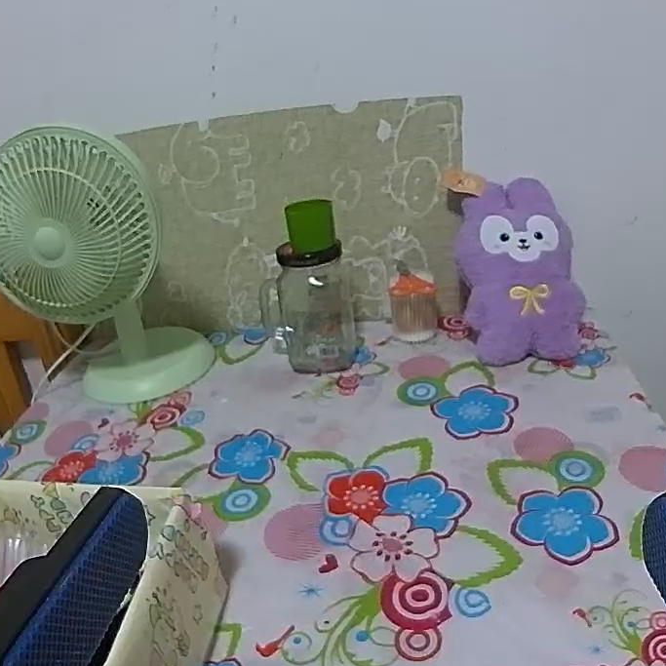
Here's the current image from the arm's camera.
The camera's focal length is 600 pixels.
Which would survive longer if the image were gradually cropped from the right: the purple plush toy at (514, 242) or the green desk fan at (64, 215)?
the green desk fan
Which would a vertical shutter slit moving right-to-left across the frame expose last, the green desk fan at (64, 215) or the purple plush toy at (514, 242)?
the green desk fan
